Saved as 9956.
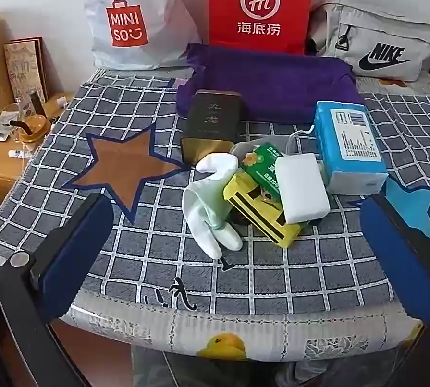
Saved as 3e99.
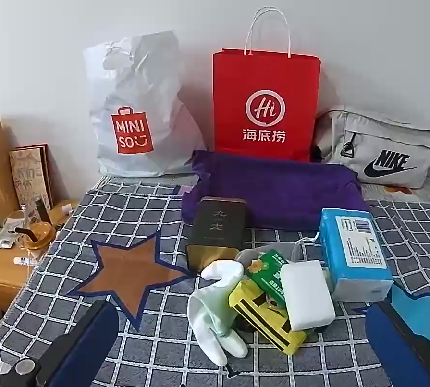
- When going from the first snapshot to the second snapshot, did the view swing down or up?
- Up.
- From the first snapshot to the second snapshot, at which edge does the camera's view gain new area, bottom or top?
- Top.
